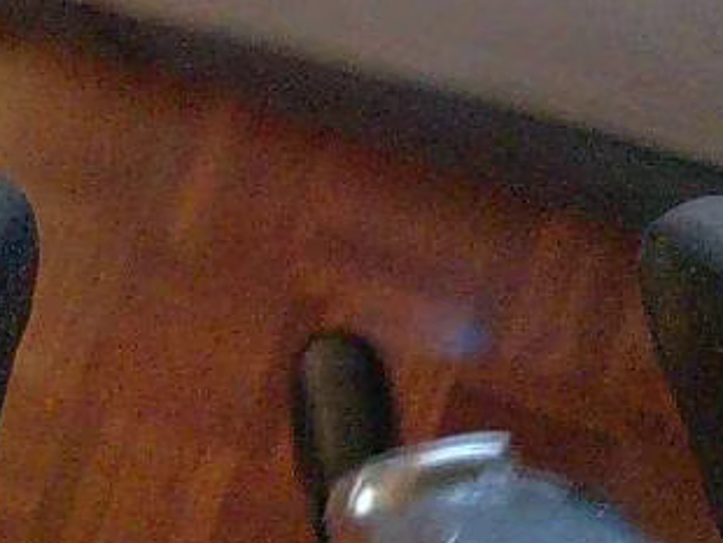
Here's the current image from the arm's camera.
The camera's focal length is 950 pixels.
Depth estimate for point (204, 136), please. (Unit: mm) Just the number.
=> 649
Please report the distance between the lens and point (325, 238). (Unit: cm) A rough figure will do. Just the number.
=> 65
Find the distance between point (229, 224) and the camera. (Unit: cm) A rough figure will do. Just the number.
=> 65
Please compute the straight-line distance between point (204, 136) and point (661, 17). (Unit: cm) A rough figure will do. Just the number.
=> 43
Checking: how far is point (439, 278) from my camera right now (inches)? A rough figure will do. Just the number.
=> 26
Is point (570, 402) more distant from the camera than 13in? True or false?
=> True.
